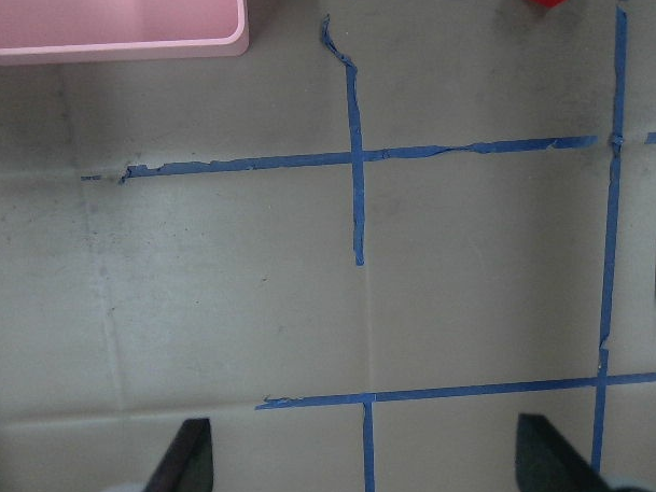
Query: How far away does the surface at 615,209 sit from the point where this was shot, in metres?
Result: 0.472 metres
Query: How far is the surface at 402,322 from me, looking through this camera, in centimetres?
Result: 48.9 centimetres
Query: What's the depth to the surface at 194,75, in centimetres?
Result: 43.7 centimetres
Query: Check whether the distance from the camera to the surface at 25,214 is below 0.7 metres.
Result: Yep
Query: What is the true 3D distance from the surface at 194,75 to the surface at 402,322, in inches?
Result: 11.7 inches
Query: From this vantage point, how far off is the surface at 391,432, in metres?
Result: 0.513 metres
